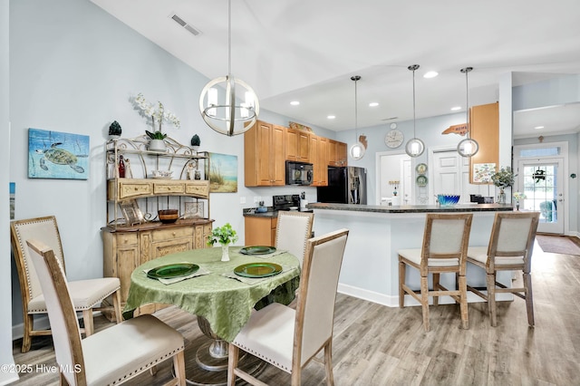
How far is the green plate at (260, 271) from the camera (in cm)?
174.6
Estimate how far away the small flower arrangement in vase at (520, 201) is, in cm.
339.6
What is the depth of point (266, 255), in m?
2.115
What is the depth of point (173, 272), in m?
1.712
